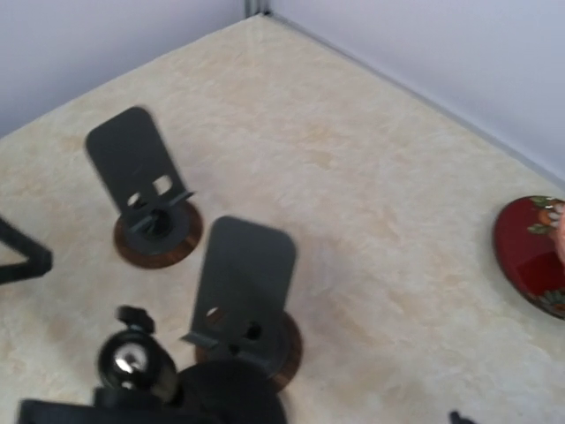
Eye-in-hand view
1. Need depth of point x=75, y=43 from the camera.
around 0.61 metres
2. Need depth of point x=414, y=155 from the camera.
around 0.54 metres
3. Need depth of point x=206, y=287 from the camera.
around 0.32 metres
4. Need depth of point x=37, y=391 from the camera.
around 0.35 metres
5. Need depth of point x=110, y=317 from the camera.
around 0.40 metres
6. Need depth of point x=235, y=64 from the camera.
around 0.66 metres
